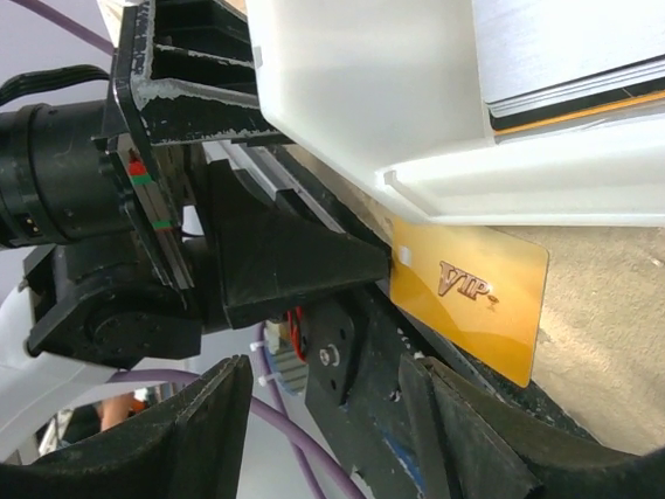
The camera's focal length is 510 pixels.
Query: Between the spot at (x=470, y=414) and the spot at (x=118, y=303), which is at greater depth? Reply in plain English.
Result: The spot at (x=118, y=303), by depth.
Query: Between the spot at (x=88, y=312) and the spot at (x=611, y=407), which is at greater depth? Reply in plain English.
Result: The spot at (x=88, y=312), by depth.
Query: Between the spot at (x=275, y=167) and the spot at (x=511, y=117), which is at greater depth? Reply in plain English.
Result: The spot at (x=275, y=167), by depth.
